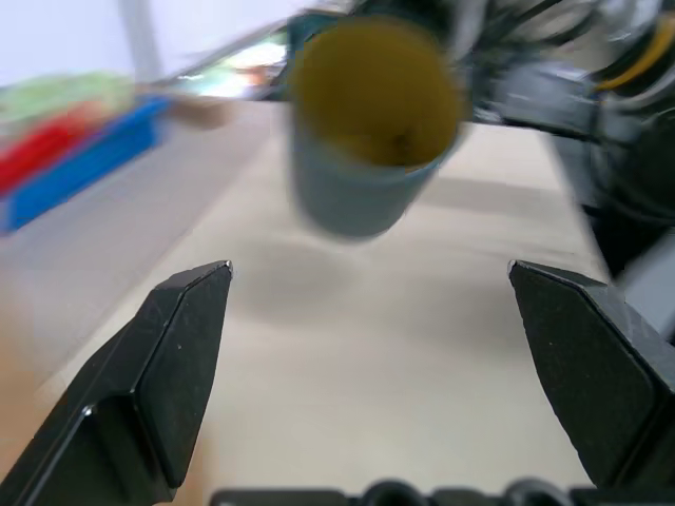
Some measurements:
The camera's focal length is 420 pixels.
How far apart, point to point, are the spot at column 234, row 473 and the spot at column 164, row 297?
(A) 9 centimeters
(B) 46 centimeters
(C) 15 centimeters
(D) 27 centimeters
(C) 15 centimeters
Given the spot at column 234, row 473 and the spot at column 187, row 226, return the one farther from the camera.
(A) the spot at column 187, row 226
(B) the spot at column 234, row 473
(A) the spot at column 187, row 226
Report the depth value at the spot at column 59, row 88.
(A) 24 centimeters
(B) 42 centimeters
(B) 42 centimeters
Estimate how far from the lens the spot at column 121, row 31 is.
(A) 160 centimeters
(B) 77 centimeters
(B) 77 centimeters
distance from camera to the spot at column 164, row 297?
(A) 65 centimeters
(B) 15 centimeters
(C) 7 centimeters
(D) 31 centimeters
(C) 7 centimeters
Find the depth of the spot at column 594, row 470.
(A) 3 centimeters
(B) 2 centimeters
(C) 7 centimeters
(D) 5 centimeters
(C) 7 centimeters
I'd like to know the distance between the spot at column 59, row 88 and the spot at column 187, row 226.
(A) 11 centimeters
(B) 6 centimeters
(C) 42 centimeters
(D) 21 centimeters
(D) 21 centimeters
